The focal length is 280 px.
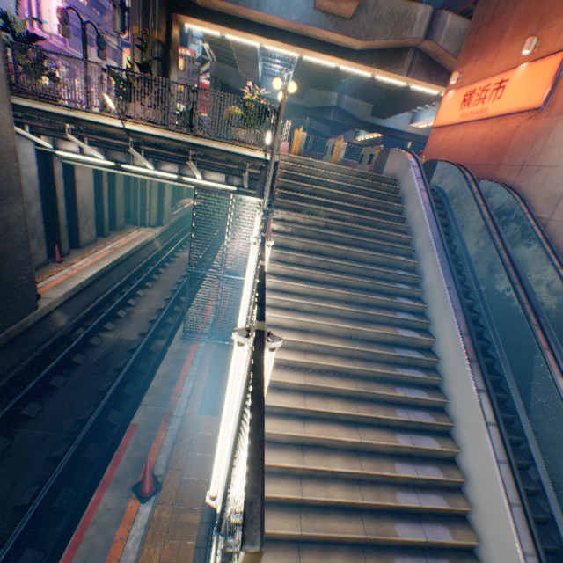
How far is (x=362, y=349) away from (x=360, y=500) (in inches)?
100

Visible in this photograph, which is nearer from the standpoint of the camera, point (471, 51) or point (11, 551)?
point (11, 551)

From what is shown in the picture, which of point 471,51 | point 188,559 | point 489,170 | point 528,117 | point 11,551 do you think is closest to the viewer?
point 188,559

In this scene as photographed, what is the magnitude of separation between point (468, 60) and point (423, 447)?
57.3ft

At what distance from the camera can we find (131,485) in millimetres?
5227

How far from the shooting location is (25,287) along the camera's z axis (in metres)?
8.59

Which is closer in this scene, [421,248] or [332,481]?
[332,481]

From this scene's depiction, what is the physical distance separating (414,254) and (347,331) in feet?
10.7

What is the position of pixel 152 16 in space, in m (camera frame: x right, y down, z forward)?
(-6.97, -14.34, 15.22)

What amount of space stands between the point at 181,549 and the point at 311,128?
67291mm

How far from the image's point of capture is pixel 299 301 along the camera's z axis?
619 centimetres

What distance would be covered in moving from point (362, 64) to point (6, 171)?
19095 mm

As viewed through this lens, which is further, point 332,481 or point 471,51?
point 471,51

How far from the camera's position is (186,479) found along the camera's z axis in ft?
18.0

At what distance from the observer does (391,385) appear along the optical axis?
5742 millimetres

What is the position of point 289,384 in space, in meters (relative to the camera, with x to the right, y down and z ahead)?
(0.16, 1.97, 5.35)

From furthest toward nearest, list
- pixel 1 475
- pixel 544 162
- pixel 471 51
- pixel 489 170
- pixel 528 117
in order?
pixel 471 51 > pixel 489 170 > pixel 528 117 > pixel 544 162 > pixel 1 475

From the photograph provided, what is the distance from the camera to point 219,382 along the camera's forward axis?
313 inches

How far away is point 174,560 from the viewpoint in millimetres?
4391

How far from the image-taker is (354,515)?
14.9 ft

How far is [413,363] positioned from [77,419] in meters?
8.52

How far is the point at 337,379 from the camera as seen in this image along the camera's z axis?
18.3ft

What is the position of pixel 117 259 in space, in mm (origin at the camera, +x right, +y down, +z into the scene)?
(-8232, -1126, 14125)
